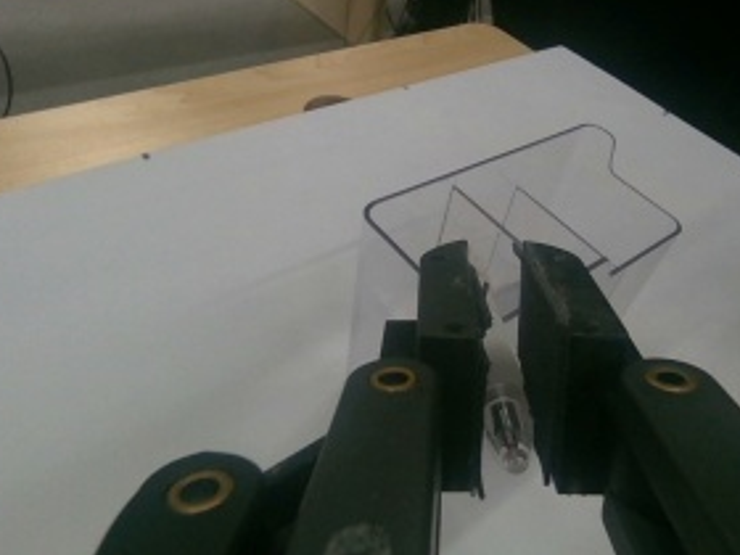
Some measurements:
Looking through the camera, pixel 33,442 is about 23.3 centimeters away.
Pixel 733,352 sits 29.5 centimeters from the camera.
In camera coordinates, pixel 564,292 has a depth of 8.6 centimeters.
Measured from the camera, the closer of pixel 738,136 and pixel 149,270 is pixel 149,270.
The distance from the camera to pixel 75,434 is 23.7 centimeters.
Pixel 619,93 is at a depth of 48.4 centimeters.
